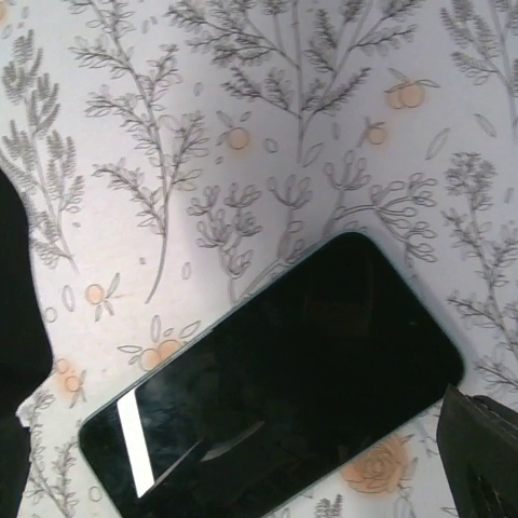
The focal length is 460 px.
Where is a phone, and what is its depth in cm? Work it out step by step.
Location: (328, 358)
Edge pixels: (211, 327), (323, 477)
Size in the image = sqrt((323 - 211)^2 + (477 - 327)^2) = 187 px
Physical size ≈ 7.0 cm
Depth = focal length * physical size / size in the image = 460 * 7.0 / 187 = 17.2 cm
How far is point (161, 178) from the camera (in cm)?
19.6
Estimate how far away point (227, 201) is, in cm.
19.1
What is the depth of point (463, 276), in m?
0.175
